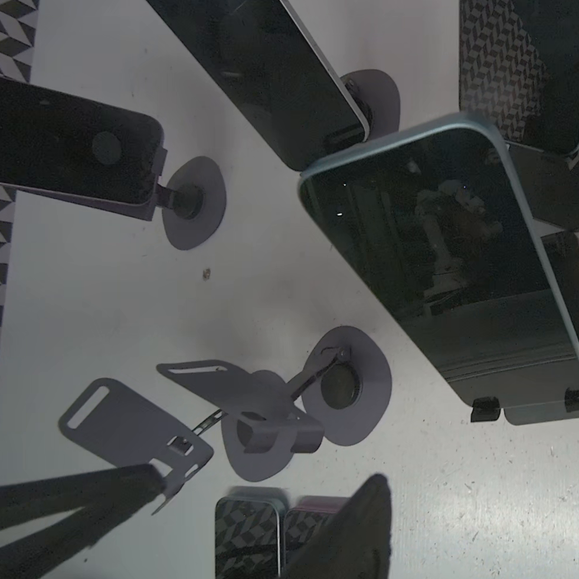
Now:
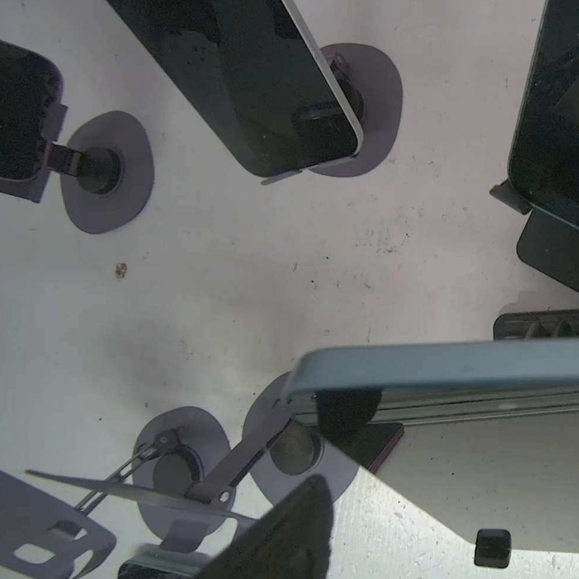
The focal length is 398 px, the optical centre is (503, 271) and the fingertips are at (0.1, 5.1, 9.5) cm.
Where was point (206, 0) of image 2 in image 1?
[255, 49]
